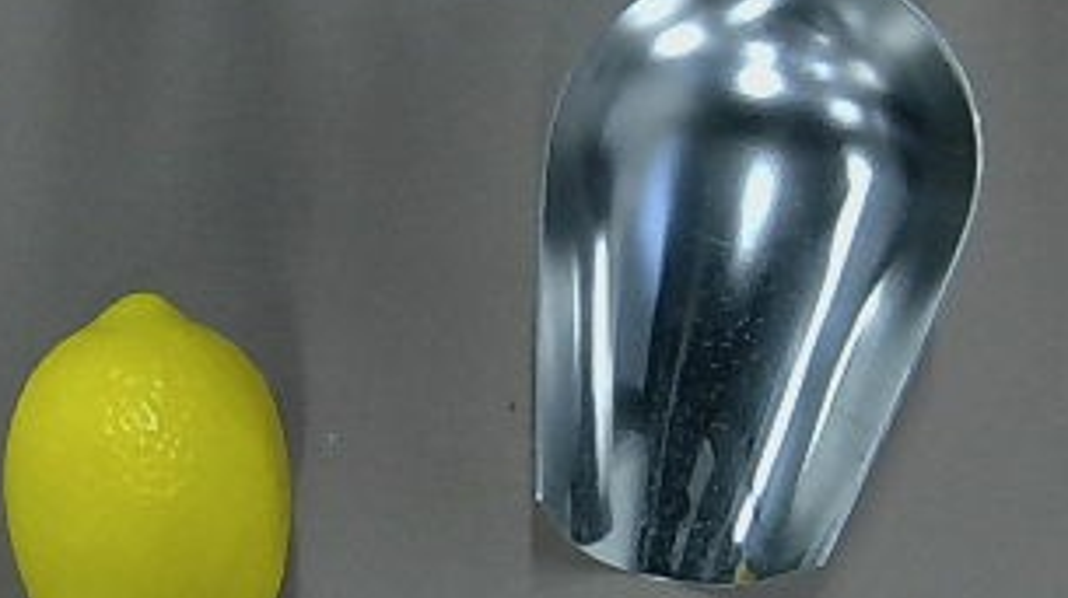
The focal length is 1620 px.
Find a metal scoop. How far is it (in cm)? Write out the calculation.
Location: (761, 138)
Opposite edges: (628, 9), (978, 143)
Size in the image = √((978 − 628)² + (143 − 9)²) = 375 px
Physical size ≈ 8.4 cm
Distance = focal length × physical size ÷ size in the image = 1620 × 8.4 ÷ 375 = 36.3 cm
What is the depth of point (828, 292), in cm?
37.1
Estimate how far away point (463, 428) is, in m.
0.404
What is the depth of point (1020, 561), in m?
0.392
